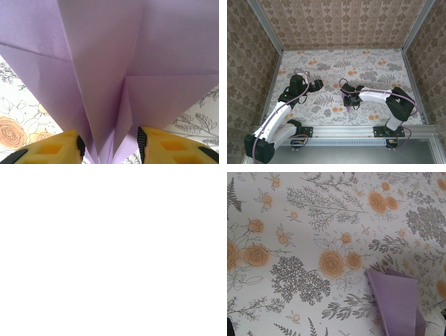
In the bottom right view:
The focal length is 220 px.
The plane at <400, 307>: less than 81 cm from camera? yes
The spot at pixel <249, 229>: less than 40 cm from camera? yes
The spot at pixel <439, 234>: less than 20 cm from camera? no
The spot at pixel <328, 233>: less than 59 cm from camera? yes
The spot at pixel <358, 302>: less than 50 cm from camera? yes
The spot at pixel <417, 202>: less than 20 cm from camera? no
Range to the spot at pixel <332, 249>? 32.8 cm
Give me the depth of the spot at pixel <410, 190>. 49.5 cm
